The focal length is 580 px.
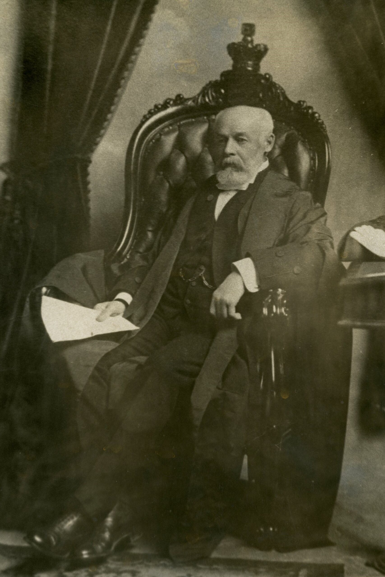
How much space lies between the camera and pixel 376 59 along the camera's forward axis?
3.40m

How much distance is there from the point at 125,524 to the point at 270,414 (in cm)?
92

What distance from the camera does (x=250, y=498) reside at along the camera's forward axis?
9.70ft

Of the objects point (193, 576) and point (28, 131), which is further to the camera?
point (28, 131)

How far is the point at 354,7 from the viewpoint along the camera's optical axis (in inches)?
135

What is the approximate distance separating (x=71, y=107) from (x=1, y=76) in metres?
0.46

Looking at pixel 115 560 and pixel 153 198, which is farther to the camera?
pixel 153 198

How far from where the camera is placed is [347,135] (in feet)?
11.1

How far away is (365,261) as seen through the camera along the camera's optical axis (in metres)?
3.28

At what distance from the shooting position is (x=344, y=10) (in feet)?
11.2

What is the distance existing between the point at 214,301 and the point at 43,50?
179cm

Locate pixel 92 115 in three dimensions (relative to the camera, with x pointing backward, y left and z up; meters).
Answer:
(-3.43, 0.59, 1.03)

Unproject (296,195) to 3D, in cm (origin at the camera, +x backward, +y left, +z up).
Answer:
(-330, -60, 53)

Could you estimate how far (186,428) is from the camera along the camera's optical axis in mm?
2990

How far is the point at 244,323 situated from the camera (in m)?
3.08

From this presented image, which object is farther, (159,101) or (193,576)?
(159,101)

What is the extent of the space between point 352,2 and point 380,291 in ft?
5.73

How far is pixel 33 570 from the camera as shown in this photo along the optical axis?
9.46ft

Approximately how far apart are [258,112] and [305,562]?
246 cm

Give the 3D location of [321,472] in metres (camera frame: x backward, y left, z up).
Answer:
(-3.03, -0.68, -0.97)

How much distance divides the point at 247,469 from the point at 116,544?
0.76 m
